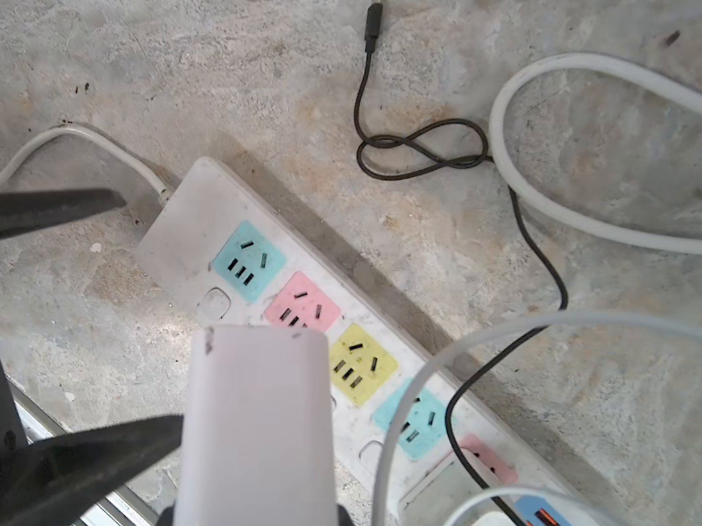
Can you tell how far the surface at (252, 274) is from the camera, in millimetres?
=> 249 millimetres
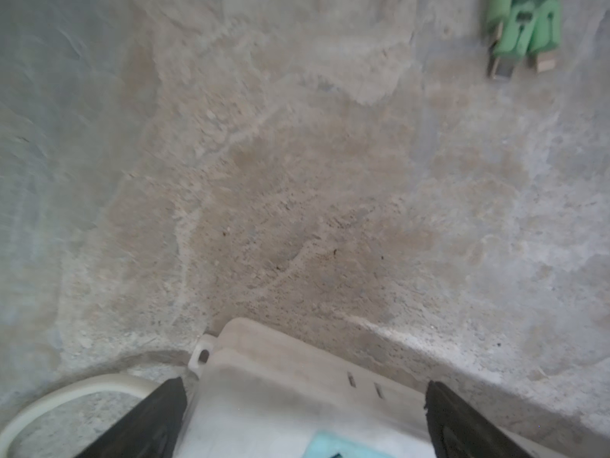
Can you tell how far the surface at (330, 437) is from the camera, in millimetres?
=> 86 millimetres
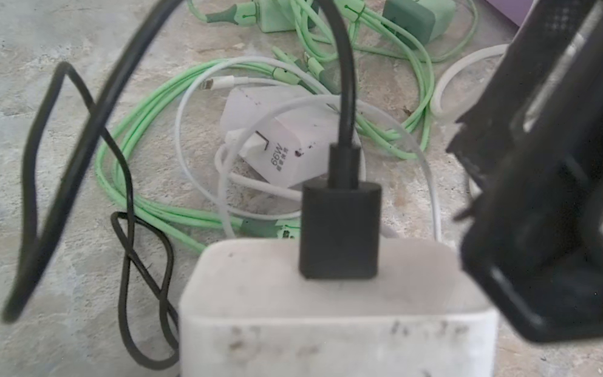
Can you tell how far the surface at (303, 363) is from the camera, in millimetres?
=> 66 millimetres
